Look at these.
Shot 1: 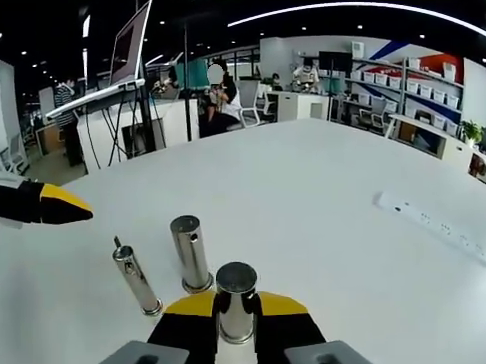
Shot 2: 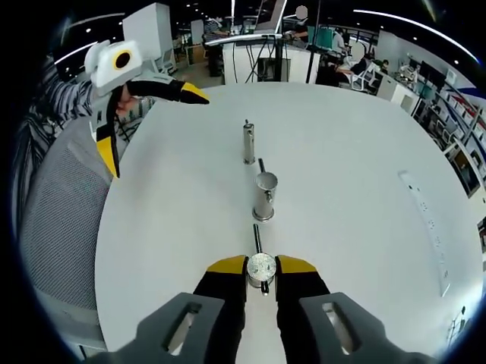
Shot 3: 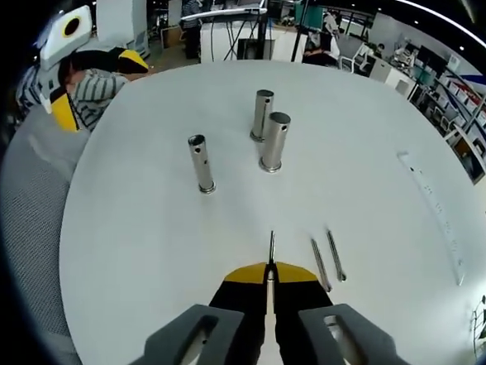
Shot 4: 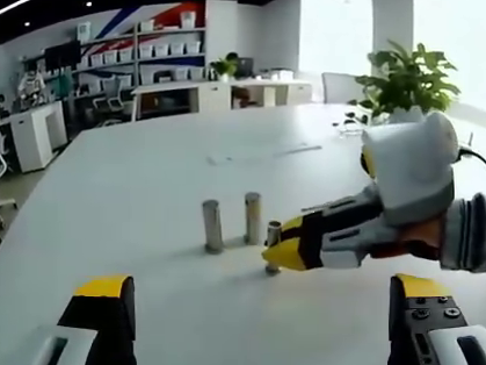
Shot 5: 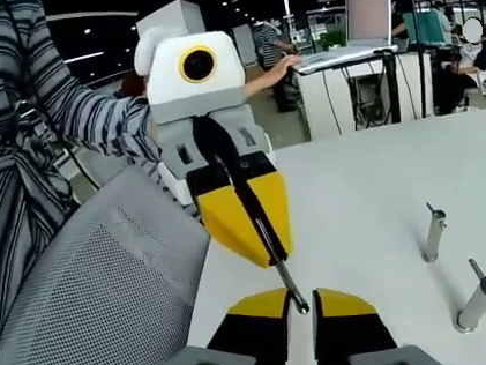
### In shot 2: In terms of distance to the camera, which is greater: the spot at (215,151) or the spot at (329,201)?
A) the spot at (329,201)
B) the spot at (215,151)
B) the spot at (215,151)

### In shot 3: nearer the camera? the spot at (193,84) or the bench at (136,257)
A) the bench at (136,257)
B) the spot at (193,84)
A) the bench at (136,257)

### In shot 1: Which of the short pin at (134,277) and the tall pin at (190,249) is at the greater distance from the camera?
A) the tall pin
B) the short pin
A) the tall pin

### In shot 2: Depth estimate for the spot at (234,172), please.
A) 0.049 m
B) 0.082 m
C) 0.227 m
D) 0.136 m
C) 0.227 m

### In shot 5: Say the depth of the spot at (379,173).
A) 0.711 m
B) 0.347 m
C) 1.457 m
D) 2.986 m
B) 0.347 m

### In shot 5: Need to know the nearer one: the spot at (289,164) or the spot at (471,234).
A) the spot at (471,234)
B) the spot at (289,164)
A) the spot at (471,234)

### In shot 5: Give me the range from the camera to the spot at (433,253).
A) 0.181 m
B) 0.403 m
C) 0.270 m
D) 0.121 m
A) 0.181 m

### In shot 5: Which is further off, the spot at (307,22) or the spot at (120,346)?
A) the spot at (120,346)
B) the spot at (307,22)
B) the spot at (307,22)

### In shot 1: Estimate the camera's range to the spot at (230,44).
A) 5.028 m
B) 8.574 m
A) 5.028 m

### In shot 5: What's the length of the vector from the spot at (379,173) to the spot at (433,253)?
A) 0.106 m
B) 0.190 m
B) 0.190 m

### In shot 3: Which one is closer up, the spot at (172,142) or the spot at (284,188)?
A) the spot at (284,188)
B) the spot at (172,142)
A) the spot at (284,188)

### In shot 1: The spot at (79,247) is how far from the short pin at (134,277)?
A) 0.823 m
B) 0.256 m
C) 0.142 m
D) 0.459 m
C) 0.142 m

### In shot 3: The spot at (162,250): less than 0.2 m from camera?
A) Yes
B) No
A) Yes

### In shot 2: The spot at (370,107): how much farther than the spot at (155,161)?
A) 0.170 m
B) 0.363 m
A) 0.170 m

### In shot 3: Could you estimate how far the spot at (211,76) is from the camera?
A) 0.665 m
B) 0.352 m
B) 0.352 m

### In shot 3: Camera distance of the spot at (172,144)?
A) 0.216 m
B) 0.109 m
A) 0.216 m

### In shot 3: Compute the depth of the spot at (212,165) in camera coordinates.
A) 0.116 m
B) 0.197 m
B) 0.197 m

